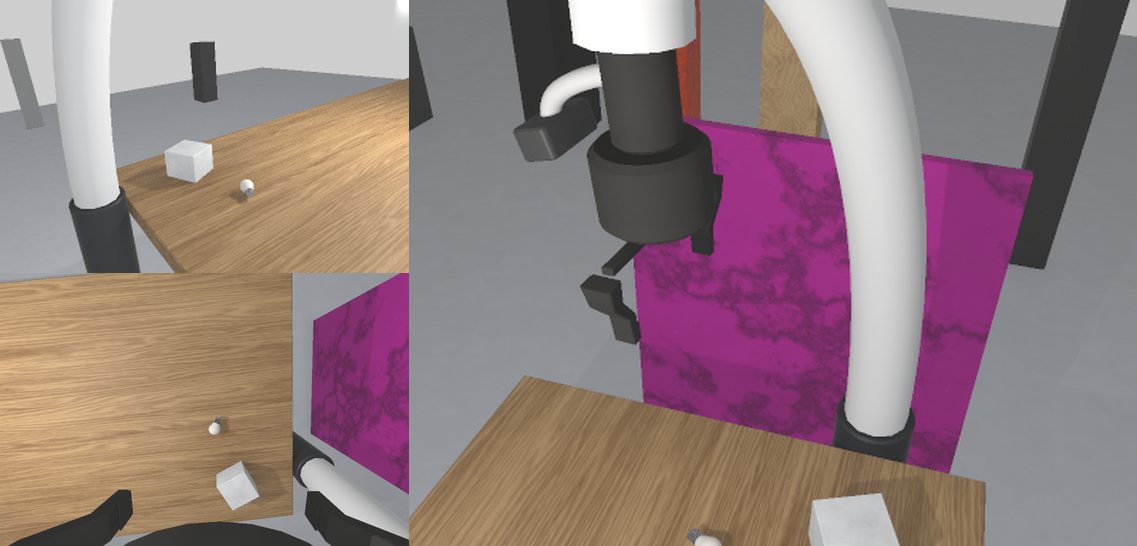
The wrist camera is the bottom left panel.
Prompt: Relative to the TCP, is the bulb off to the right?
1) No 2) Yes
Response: 1) No

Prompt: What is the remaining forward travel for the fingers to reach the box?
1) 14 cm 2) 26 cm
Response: 2) 26 cm

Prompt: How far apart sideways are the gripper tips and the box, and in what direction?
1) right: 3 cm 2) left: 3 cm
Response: 1) right: 3 cm

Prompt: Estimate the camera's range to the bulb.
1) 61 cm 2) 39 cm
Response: 2) 39 cm

